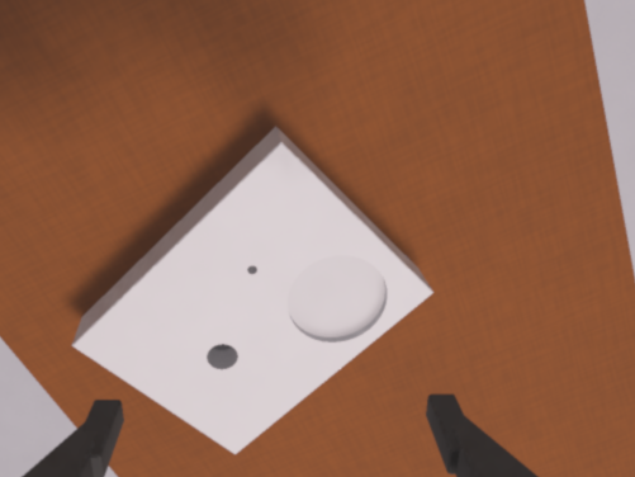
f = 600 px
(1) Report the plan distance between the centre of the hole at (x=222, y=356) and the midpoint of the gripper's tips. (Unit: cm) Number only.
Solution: 6
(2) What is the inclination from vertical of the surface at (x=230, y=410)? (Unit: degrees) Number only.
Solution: 90
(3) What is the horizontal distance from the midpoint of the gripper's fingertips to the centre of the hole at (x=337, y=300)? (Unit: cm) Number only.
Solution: 5
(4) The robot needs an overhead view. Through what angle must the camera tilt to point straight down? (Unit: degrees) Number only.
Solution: 27
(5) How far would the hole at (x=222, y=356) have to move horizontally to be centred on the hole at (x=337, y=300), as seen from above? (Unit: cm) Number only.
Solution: 6
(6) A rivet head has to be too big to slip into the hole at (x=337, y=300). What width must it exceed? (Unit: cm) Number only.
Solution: 4
